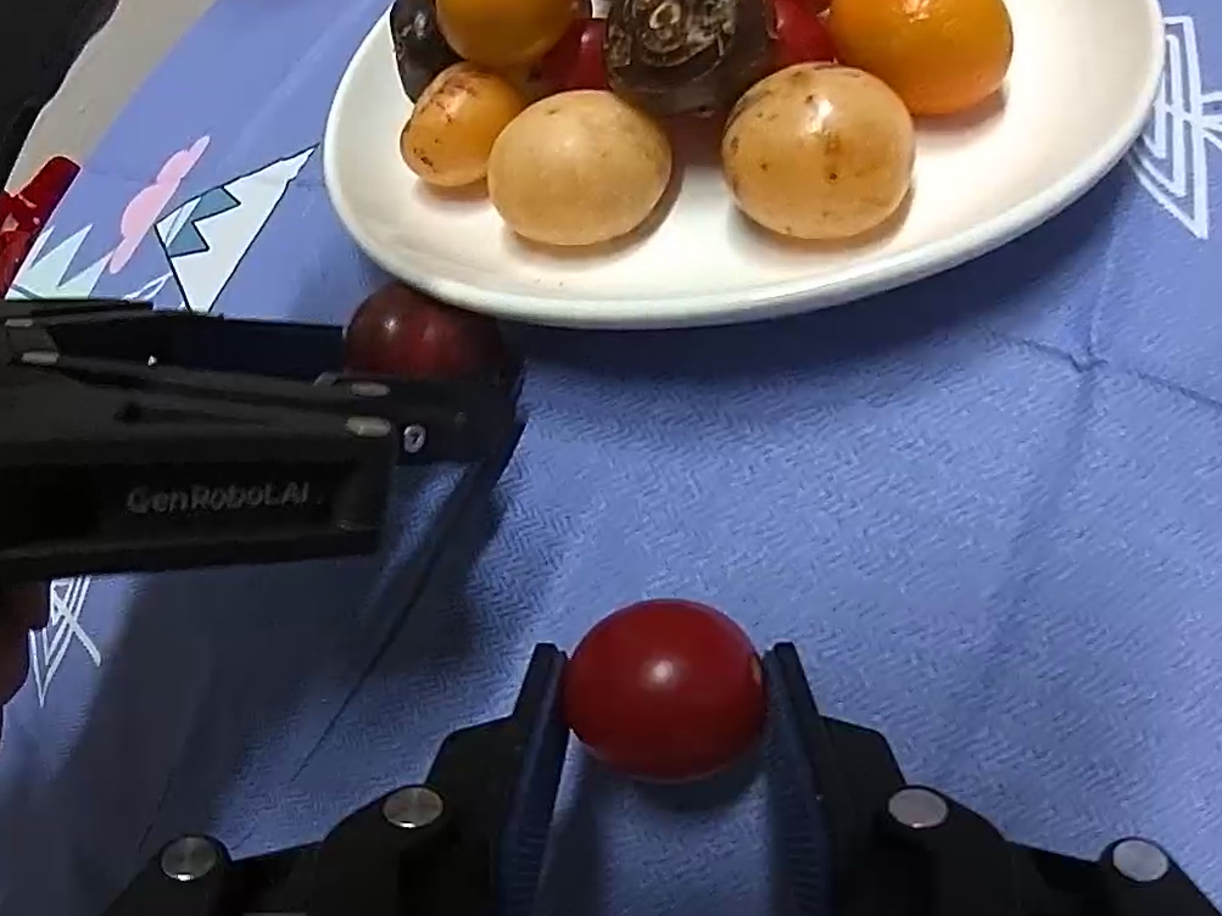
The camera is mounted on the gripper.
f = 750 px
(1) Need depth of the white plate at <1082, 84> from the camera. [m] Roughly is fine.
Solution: 0.15
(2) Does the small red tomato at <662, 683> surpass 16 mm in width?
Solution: yes
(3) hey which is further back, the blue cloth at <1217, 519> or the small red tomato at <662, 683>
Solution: blue cloth
